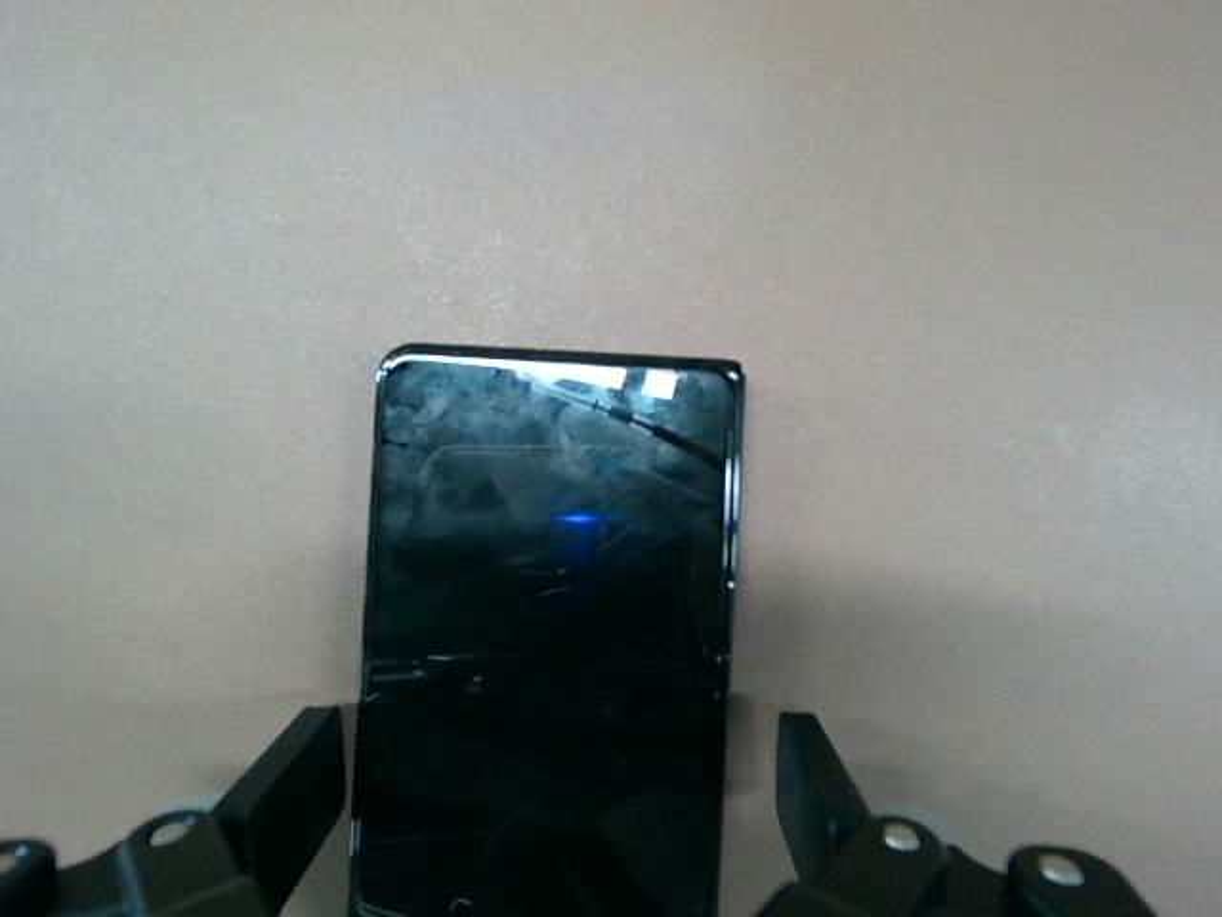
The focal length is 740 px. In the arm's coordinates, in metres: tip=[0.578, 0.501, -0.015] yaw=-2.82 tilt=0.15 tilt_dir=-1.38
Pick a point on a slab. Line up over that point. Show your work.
Slab: at (550, 652)
Where the gripper would land: (566, 730)
Offset right in the image ≈ -0.001 m
Offset up in the image ≈ 0.022 m
Image right, in the arm's axes = (cos(yaw), sin(yaw)) = (cos(-2.82), sin(-2.82)) = (-0.949, -0.316)
Image up, in the arm's axes = (-sin(yaw), cos(yaw)) = (0.316, -0.949)
Move = offset right × image right + offset up × image up = -0.001 × (-0.949, -0.316) + 0.022 × (0.316, -0.949) = (0.008, -0.021) m
Goal = tip + move = (0.578, 0.501) + (0.008, -0.021) = (0.586, 0.480) m
Length of the move = √(0.008² + (-0.021)²) = 0.022 m
Lined up before moving (within 0.02 m)? 0.022 ≥ 0.02, so no
